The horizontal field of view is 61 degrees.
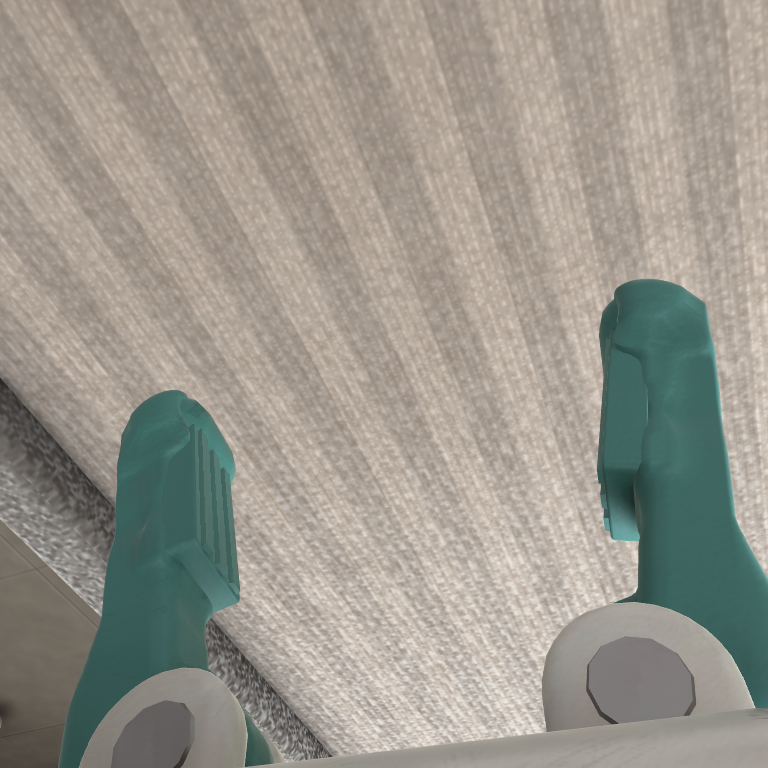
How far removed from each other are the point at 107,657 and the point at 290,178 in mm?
265

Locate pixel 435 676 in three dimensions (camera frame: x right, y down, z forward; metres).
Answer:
(0.044, 0.250, 0.554)

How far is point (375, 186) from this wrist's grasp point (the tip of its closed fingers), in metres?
0.21

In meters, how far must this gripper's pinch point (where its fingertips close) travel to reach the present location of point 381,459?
0.29

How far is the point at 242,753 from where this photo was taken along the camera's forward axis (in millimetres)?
68

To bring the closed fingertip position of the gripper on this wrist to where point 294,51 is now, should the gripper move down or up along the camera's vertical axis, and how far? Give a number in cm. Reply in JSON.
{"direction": "up", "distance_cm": 14.4}

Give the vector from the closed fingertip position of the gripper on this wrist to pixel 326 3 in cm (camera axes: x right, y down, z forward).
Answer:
(-2.7, -15.8, 14.6)

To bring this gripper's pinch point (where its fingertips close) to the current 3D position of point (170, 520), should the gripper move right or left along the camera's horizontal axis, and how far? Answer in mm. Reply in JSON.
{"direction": "left", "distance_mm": 36}

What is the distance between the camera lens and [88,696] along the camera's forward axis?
0.08 m

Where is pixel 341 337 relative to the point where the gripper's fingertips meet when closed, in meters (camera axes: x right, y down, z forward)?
(-0.027, -0.026, 0.239)

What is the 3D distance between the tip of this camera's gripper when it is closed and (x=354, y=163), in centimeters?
21.2

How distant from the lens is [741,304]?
1.136 ft

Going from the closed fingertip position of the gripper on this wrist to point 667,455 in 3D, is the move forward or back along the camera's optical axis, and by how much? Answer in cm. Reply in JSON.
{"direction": "back", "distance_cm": 4.2}

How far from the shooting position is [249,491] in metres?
0.43

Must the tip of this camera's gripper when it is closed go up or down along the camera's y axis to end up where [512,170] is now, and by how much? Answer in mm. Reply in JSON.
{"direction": "up", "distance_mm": 101}

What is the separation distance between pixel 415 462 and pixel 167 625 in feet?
1.09

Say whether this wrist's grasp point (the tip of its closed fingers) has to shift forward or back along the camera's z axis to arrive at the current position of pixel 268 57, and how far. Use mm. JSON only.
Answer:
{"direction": "forward", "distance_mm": 158}

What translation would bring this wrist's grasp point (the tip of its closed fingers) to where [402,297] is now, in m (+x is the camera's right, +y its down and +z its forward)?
(0.007, -0.046, 0.224)

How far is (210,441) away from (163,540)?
29 mm

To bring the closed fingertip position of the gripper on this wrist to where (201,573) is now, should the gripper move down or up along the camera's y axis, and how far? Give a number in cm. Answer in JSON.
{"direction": "down", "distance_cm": 2.8}
